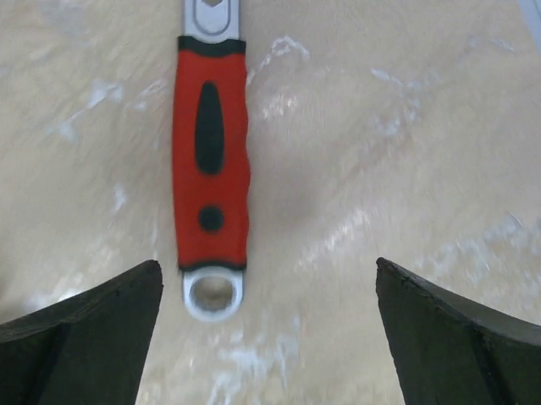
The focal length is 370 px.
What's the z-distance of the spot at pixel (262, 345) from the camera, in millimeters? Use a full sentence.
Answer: The z-distance from the camera to the spot at pixel (262, 345) is 208 millimeters.
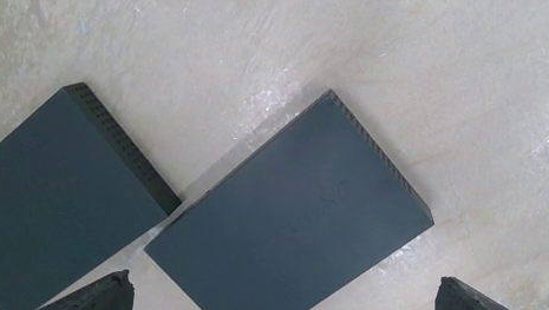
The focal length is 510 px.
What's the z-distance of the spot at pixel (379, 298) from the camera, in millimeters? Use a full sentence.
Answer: The z-distance from the camera to the spot at pixel (379, 298) is 339 millimeters.
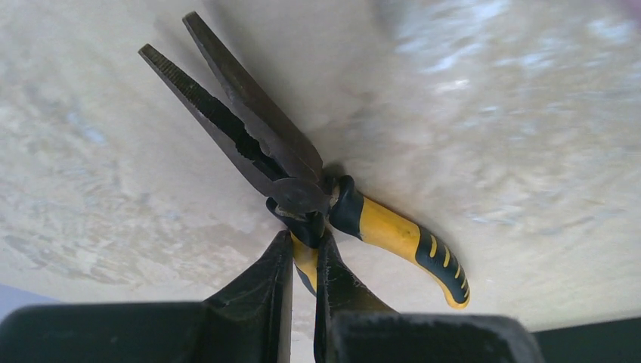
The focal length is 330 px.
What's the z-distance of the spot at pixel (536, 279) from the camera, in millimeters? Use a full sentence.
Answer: The z-distance from the camera to the spot at pixel (536, 279) is 153 millimeters.
